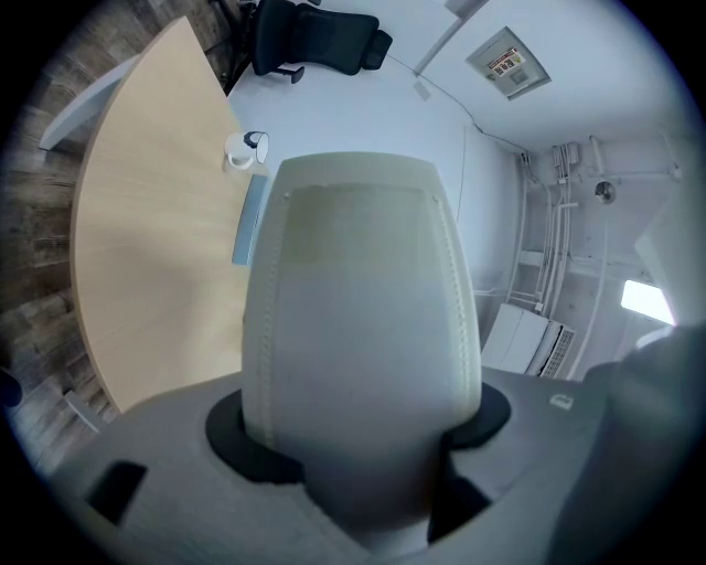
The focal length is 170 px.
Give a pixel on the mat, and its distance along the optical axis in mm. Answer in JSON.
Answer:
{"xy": [250, 221], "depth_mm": 482}

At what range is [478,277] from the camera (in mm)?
1482

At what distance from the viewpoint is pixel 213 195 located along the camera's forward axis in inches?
11.85

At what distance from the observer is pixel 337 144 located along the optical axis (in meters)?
0.987

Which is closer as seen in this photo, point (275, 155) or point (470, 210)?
point (275, 155)

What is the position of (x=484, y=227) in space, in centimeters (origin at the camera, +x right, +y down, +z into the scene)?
(128.5, -52.4, 139.5)

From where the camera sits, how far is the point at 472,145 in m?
1.209

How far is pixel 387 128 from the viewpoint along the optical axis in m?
1.036

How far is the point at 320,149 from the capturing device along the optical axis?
0.970 meters

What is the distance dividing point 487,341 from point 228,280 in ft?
7.210

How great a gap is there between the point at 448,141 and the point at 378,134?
70.7 cm

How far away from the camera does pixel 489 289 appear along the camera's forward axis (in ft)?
5.087

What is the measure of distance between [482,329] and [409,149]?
2054 millimetres

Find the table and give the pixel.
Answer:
[145,255]

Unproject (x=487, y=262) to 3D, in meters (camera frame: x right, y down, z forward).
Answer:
(1.355, -0.186, 1.475)

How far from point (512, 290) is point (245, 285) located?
2425mm

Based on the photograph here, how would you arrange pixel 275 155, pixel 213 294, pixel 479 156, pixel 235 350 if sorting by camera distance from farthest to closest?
pixel 479 156 → pixel 275 155 → pixel 235 350 → pixel 213 294

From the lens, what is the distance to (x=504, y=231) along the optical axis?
1.467 metres

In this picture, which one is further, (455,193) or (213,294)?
(455,193)
